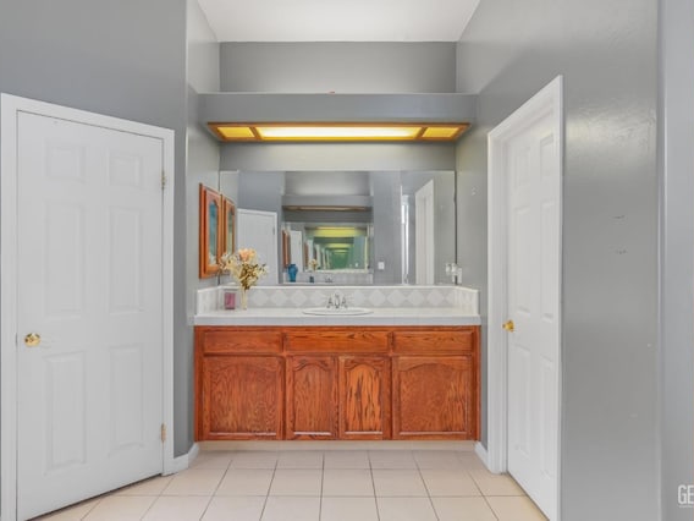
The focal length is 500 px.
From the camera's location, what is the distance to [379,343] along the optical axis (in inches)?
129

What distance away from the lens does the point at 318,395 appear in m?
3.26

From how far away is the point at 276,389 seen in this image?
326 cm

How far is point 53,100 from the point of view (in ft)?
8.08

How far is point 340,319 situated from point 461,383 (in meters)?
0.90

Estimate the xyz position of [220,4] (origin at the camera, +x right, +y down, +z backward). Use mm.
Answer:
(-847, -1712, -3298)

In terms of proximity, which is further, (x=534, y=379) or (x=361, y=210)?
(x=361, y=210)

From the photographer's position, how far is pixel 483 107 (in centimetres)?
324

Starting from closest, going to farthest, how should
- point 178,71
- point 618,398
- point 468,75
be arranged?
point 618,398 → point 178,71 → point 468,75

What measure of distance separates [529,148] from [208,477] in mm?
2602

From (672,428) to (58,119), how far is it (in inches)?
112

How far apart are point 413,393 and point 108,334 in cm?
191

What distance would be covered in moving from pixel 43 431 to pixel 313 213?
7.59ft

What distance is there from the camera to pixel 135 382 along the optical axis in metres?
2.79

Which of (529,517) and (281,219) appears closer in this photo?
(529,517)

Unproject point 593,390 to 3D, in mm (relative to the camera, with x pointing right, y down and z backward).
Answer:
(894, 473, -1827)

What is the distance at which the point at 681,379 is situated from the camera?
138 cm

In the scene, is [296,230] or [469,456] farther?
[296,230]

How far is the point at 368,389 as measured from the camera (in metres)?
3.27

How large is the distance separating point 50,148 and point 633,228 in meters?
2.58

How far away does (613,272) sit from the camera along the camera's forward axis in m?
1.67

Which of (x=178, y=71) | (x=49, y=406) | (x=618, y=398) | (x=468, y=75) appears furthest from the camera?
(x=468, y=75)

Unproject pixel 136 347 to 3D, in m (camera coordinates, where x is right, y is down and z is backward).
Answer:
(-1.20, 0.50, -2.80)
